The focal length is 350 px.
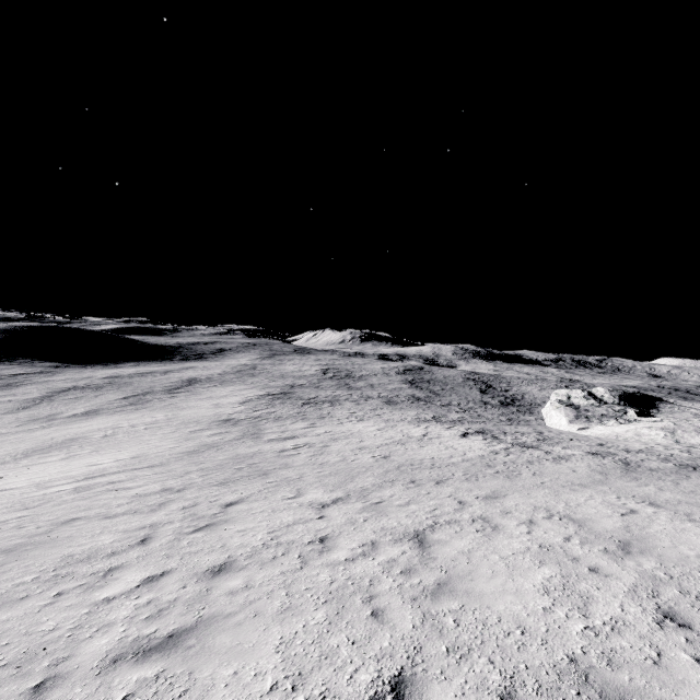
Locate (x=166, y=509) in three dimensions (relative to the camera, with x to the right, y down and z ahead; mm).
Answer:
(-5316, 4618, 10156)

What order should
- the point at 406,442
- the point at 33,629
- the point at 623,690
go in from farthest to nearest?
the point at 406,442 > the point at 33,629 > the point at 623,690

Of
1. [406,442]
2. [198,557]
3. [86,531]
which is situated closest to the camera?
[198,557]

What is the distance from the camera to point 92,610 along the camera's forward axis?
5.48 meters

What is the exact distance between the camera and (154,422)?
36.1 m

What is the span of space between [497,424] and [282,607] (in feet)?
118

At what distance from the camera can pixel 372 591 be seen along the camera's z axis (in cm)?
579

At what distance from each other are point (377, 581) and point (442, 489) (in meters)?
6.15

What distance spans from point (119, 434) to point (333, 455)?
23.6 metres

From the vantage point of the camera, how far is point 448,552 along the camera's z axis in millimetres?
7086

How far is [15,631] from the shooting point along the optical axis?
16.6ft

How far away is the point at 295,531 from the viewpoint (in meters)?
8.34

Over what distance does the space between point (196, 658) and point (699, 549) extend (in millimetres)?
9260

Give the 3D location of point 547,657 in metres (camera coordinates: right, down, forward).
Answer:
(2.40, 3.74, 4.25)

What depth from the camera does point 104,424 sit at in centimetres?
3666

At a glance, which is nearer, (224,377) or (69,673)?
(69,673)

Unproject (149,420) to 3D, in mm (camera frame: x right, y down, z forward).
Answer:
(-21558, 7577, 37594)

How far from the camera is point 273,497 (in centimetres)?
1100

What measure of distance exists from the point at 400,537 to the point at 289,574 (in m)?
2.71

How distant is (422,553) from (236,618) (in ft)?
12.0

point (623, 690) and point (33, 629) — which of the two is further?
point (33, 629)

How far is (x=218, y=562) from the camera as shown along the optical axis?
22.6 feet

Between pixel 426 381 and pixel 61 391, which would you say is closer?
pixel 61 391
